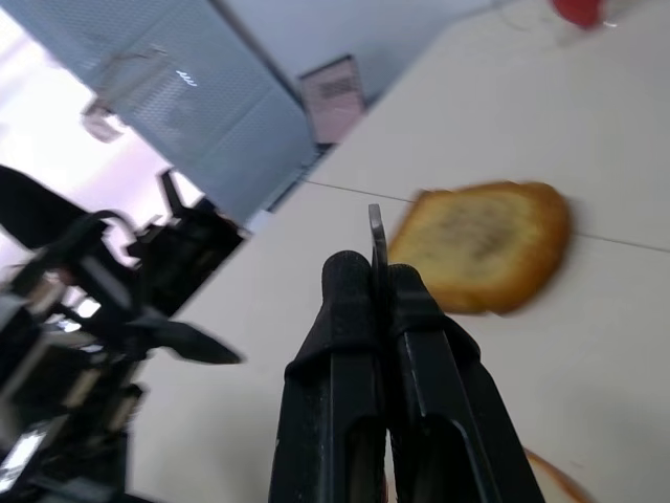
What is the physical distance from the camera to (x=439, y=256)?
30.7 cm

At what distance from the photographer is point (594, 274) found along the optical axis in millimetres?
236

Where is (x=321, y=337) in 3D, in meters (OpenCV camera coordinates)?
(-0.001, 0.014, 0.068)

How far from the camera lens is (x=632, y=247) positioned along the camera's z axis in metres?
0.232

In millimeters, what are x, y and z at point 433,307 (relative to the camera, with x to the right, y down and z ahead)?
(18, 10, 73)

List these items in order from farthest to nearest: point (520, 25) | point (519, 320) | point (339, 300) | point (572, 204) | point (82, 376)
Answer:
point (520, 25), point (572, 204), point (519, 320), point (82, 376), point (339, 300)

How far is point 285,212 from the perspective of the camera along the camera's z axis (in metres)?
0.664

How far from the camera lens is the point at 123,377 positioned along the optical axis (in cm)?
22.4

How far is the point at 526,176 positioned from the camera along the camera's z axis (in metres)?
0.335

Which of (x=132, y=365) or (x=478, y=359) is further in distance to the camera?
(x=132, y=365)

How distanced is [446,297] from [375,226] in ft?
0.640

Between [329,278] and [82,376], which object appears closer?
[329,278]

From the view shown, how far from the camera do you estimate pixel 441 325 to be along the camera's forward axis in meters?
0.069

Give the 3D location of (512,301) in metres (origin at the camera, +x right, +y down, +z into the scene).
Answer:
(0.110, 0.031, 0.250)

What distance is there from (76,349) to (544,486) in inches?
8.88

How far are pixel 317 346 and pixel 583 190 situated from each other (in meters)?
0.288

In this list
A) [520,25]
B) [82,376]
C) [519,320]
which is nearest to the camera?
[82,376]

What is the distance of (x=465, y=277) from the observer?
276 mm

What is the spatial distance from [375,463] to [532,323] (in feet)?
0.702

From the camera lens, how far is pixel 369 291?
0.083m

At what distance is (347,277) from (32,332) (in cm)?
18.5

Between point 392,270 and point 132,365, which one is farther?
point 132,365
